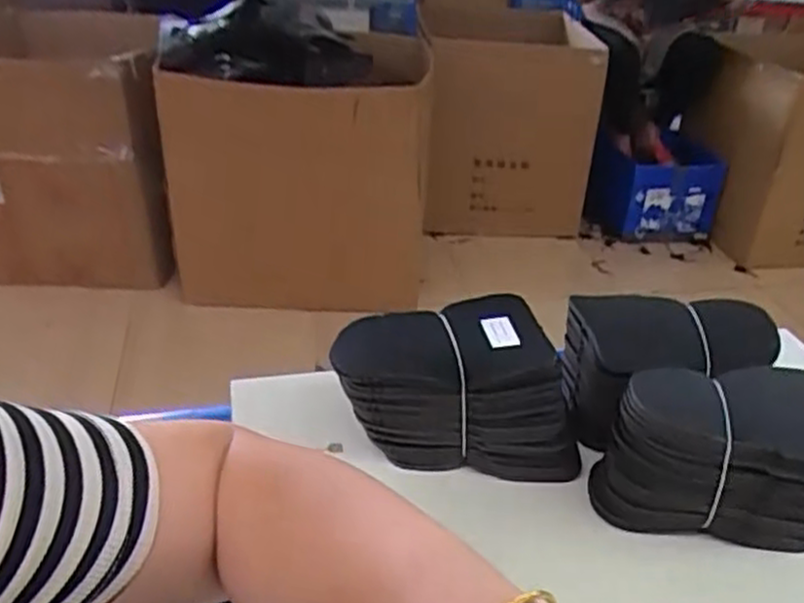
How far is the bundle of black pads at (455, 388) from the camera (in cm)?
55.9
